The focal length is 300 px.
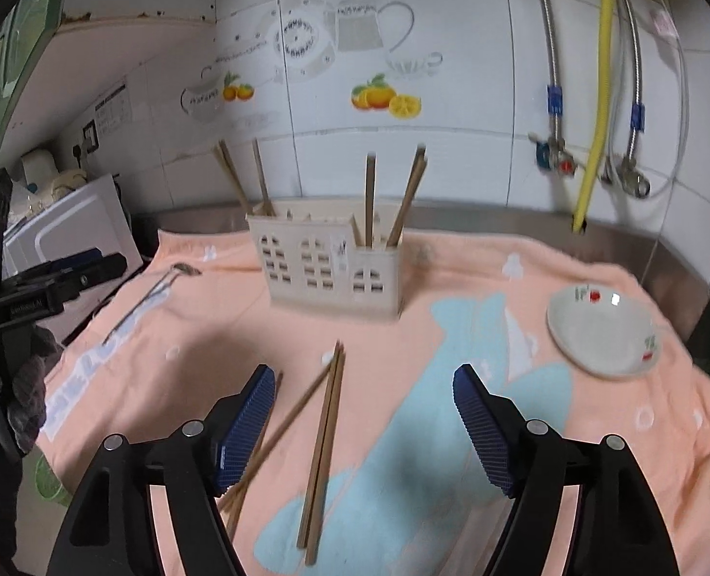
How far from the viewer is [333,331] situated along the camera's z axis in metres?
0.38

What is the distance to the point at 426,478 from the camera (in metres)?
0.21

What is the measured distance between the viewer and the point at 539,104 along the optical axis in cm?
29.7

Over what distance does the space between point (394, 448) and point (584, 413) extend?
0.21 metres

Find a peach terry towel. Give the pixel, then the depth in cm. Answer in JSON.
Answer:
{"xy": [581, 301], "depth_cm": 34.7}

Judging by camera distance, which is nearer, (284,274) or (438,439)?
(438,439)

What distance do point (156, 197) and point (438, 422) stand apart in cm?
71.2

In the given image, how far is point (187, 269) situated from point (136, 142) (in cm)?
34.7

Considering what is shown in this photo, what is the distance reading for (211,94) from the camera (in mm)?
400

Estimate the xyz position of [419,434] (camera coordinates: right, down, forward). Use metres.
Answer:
(0.060, 0.138, 0.254)

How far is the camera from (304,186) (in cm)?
47.3

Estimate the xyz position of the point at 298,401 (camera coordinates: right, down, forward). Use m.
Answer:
(-0.060, 0.120, 0.297)

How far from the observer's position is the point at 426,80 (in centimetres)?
32.8

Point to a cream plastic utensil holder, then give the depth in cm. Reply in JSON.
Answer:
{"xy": [331, 272], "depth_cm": 36.1}

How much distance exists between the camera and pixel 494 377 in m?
0.30

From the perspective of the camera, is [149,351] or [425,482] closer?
[425,482]

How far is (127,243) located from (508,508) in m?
0.80

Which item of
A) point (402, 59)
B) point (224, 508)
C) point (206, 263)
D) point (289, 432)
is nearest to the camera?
point (224, 508)

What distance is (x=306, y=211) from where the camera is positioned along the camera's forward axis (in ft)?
1.28
